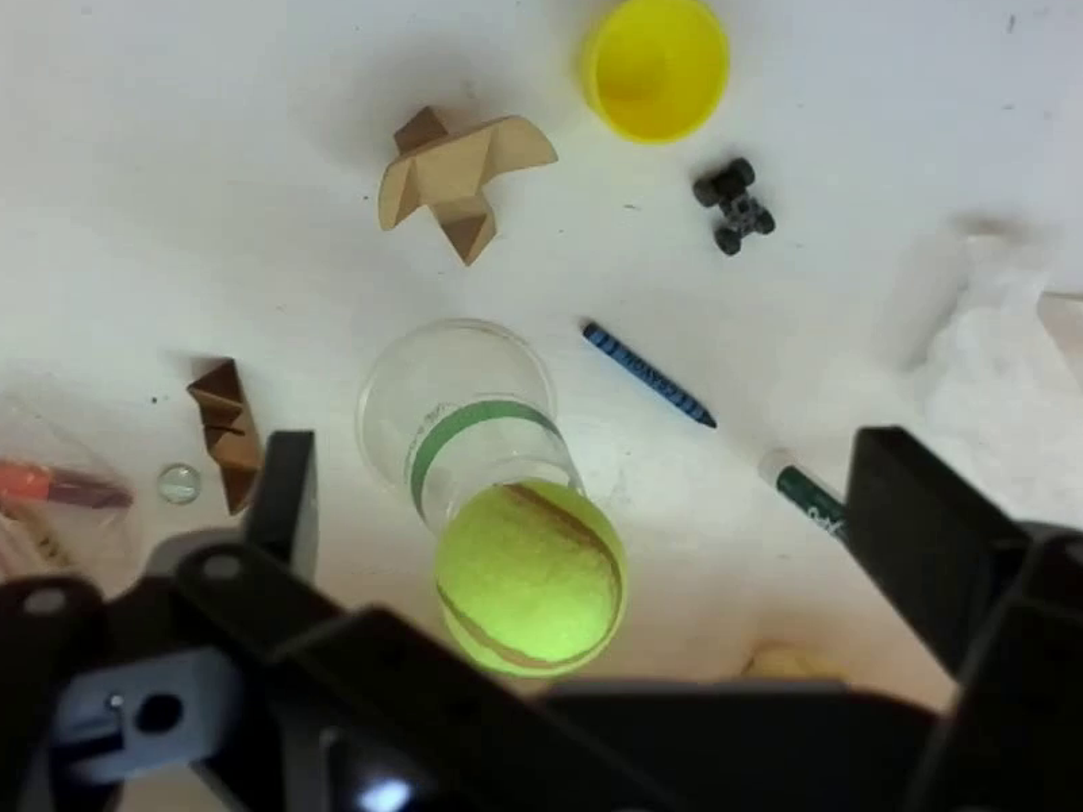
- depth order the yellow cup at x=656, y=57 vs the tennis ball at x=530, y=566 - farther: The yellow cup.
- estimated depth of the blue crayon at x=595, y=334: 45.1 centimeters.
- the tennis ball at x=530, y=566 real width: 5.9 centimeters.
